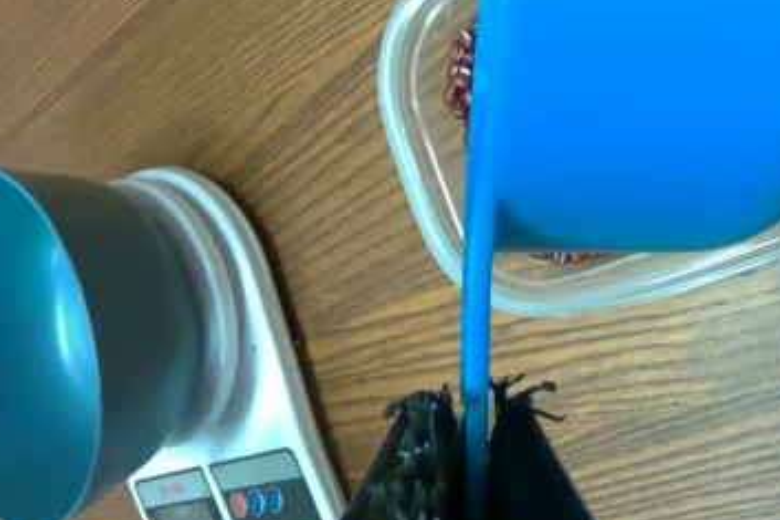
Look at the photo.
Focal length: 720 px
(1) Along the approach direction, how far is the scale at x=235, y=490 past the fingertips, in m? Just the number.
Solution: 0.19
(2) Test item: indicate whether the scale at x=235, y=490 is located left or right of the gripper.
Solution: left
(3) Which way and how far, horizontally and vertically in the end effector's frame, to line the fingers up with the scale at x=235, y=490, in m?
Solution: 0.13 left; 0.23 down
